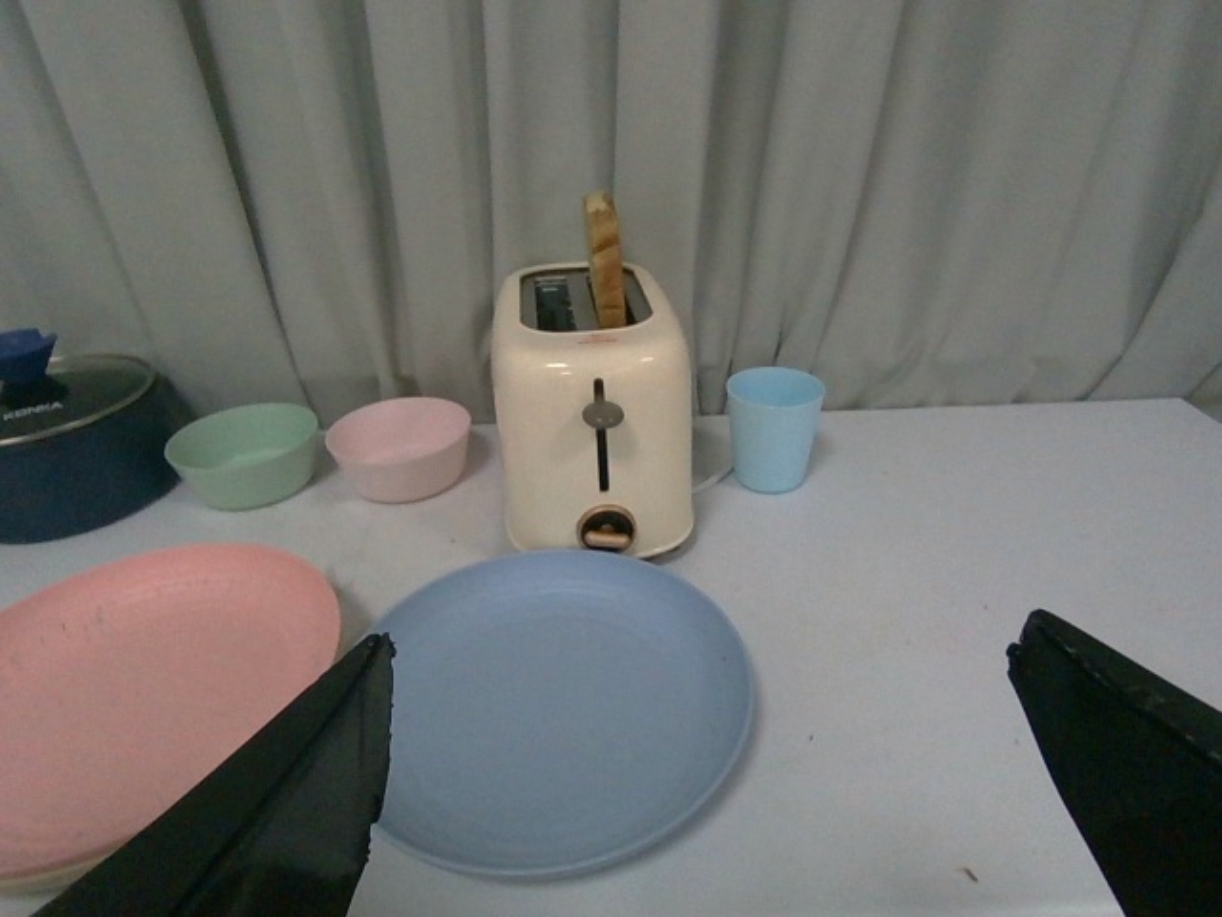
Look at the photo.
Operator: the blue cup broader than 0.2 m
Robot: no
Operator: What's the pink bowl at [375, 447]'s width? Use a full sentence.
Robot: The estimated width of the pink bowl at [375, 447] is 0.112 m.
Operator: With the gripper opened to 0.2 m, will the toaster fit between the fingers?
Robot: yes
